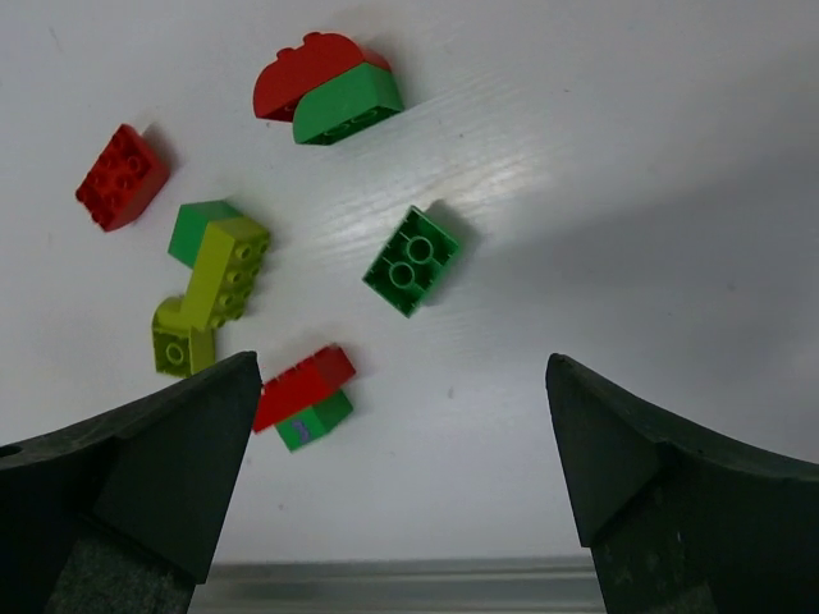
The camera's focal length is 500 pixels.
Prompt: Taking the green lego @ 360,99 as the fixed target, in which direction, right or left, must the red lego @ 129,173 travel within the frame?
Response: right

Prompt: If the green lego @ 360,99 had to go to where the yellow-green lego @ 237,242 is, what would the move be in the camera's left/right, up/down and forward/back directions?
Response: left by 0.071 metres; down by 0.058 metres; forward by 0.044 metres

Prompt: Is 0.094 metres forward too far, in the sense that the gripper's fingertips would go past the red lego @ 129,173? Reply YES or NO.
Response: NO

